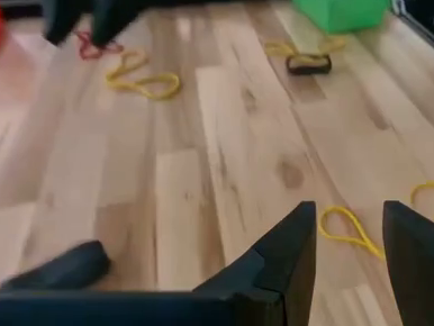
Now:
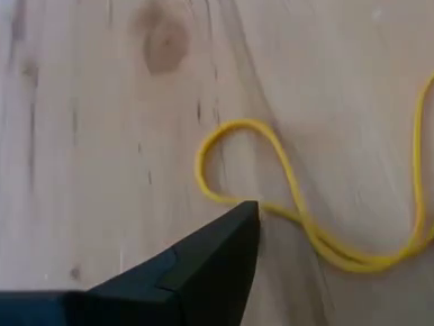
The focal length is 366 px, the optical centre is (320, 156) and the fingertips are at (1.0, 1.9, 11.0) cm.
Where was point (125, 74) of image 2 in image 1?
[276, 189]
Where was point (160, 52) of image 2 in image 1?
[291, 179]
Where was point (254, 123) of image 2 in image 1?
[340, 208]
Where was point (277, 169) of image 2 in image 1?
[352, 225]
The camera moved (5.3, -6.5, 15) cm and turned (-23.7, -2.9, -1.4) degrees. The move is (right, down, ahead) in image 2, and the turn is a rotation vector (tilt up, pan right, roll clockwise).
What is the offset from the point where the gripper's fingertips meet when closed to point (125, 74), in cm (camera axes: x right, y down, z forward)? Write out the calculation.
In image 1: (276, 189)
Lens distortion: small
Corrected for the turn = (276, 189) rotated by (23.7, 2.9, 1.4) degrees = (294, 32)
Parallax in x = 294 - 125 = 169 px
Pixels from centre = 294 - 320 = -26 px
Depth = (focal length * move right - pixels from centre * move ahead) / parallax = (366 * 5.3 - (-26) * 15) / 169 = (1939.8 - (-390)) / 169 = 2329.8 / 169 = 13.8 cm
Right of the camera = (x - centre x) * depth / focal length = (125 - 320) * 13.8 / 366 = -7.4 cm
Down from the camera = (y - centre y) * depth / focal length = (74 - 156) * 13.8 / 366 = -3.1 cm
From the fingertips = (right, down, depth) - fingertips = (-7.4, -3.1, 13.8) - (1.0, 1.9, 11.0) = (-8.4, -5.0, 2.8) cm
Between the fingers? no
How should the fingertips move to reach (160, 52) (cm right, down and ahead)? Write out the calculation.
In image 1: (291, 179)
Lens distortion: small
Corrected for the turn = (291, 179) rotated by (23.7, 2.9, 1.4) degrees = (310, 22)
Parallax in x = 310 - 160 = 150 px
Pixels from centre = 310 - 320 = -10 px
Depth = (focal length * move right - pixels from centre * move ahead) / parallax = (366 * 5.3 - (-10) * 15) / 150 = (1939.8 - (-150)) / 150 = 2089.8 / 150 = 13.9 cm
Right of the camera = (x - centre x) * depth / focal length = (160 - 320) * 13.9 / 366 = -6.1 cm
Down from the camera = (y - centre y) * depth / focal length = (52 - 156) * 13.9 / 366 = -3.9 cm
From the fingertips = (right, down, depth) - fingertips = (-6.1, -3.9, 13.9) - (1.0, 1.9, 11.0) = (-7.1, -5.8, 2.9) cm
Between the fingers? no
